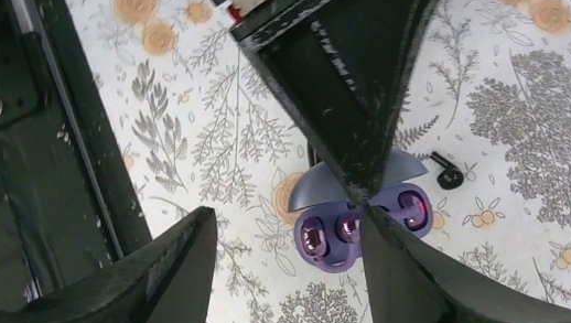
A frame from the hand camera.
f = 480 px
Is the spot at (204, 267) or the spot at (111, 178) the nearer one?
the spot at (204, 267)
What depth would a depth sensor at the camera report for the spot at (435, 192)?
34.5 cm
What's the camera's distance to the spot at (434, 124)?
35.5 cm
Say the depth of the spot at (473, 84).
35.7 cm
